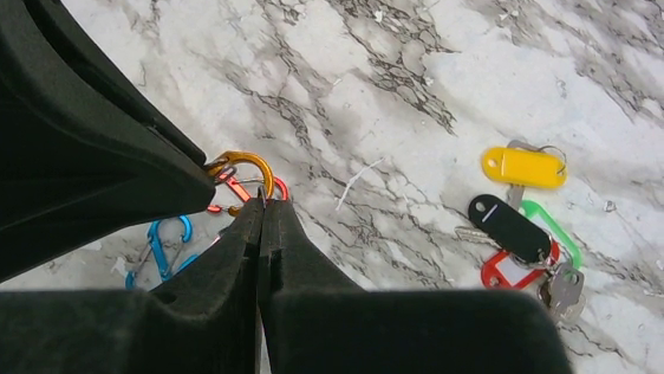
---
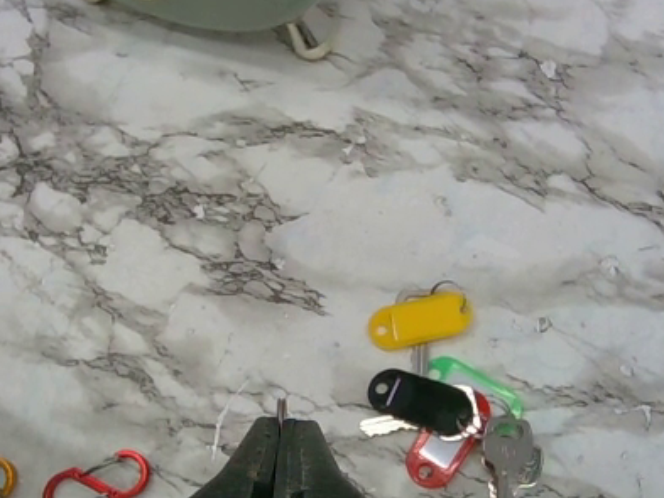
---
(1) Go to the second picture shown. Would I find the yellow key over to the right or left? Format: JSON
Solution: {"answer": "right"}
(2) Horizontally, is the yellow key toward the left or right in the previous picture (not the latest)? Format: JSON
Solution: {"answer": "right"}
